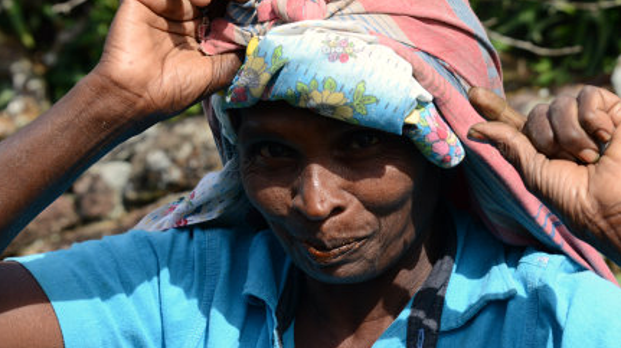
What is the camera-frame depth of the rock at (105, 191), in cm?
441.8
